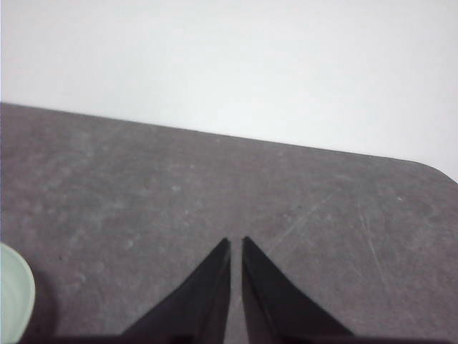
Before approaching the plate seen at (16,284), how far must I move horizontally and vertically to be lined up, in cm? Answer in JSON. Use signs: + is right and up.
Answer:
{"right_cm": -17.6, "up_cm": -10.7}
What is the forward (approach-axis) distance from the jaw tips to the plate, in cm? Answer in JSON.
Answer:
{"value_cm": 10.6}
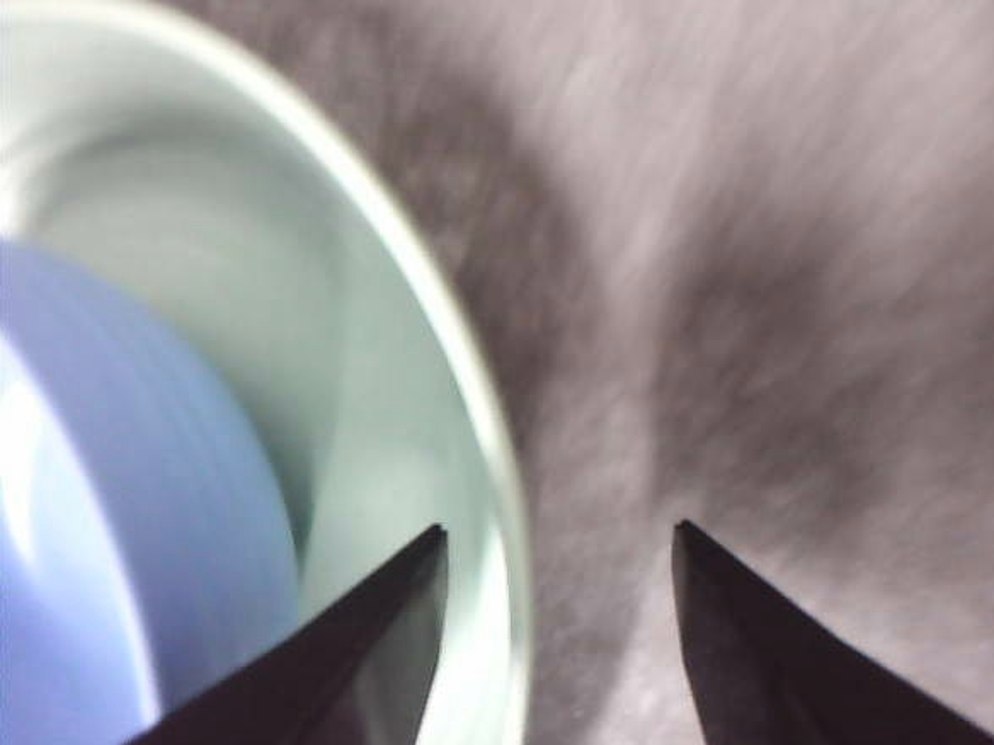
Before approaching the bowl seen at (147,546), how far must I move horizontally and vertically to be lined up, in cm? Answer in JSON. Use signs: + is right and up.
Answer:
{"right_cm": -5.2, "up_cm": 1.6}
